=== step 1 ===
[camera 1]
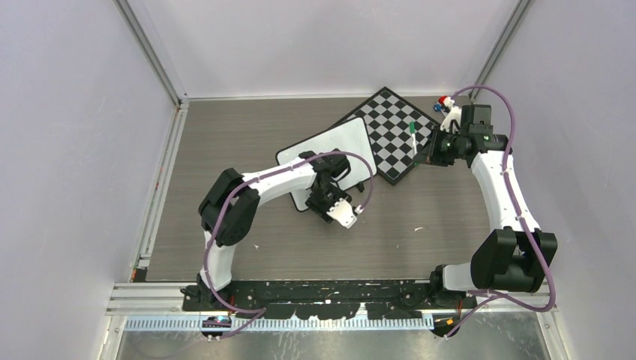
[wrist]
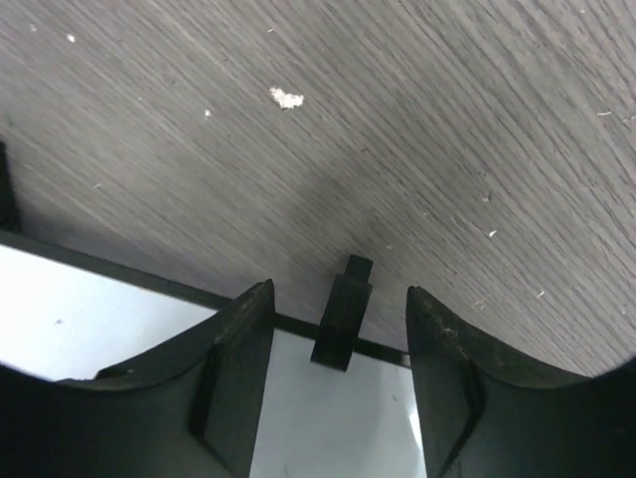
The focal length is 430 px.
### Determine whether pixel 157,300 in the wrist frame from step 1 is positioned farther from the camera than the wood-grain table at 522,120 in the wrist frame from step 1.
Yes.

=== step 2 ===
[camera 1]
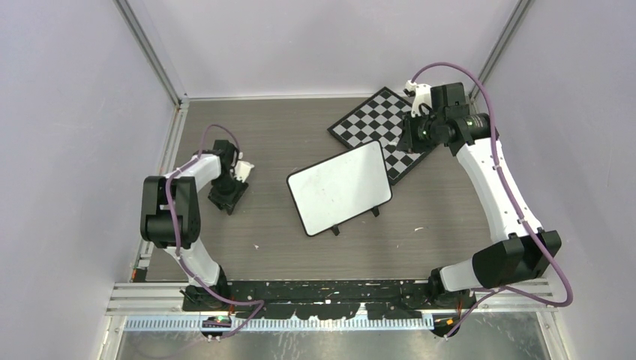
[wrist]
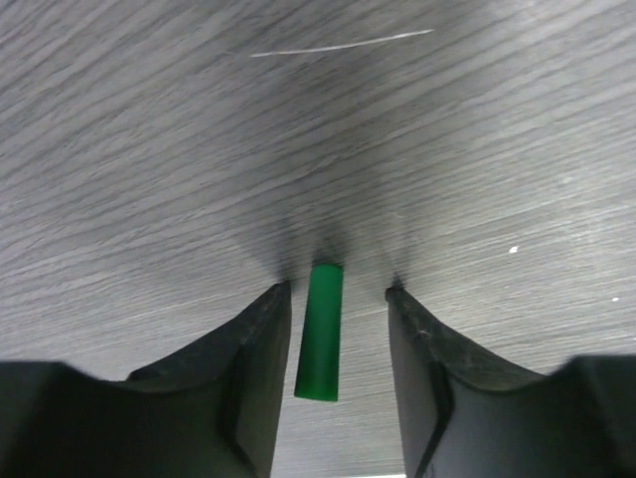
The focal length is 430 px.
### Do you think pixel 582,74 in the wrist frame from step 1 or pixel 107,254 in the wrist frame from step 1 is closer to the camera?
pixel 582,74 in the wrist frame from step 1

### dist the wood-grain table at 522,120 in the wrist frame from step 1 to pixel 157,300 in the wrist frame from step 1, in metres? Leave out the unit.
0.132

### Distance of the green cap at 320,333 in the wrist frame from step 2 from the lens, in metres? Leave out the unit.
0.130

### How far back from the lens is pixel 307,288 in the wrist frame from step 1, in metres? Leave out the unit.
0.176

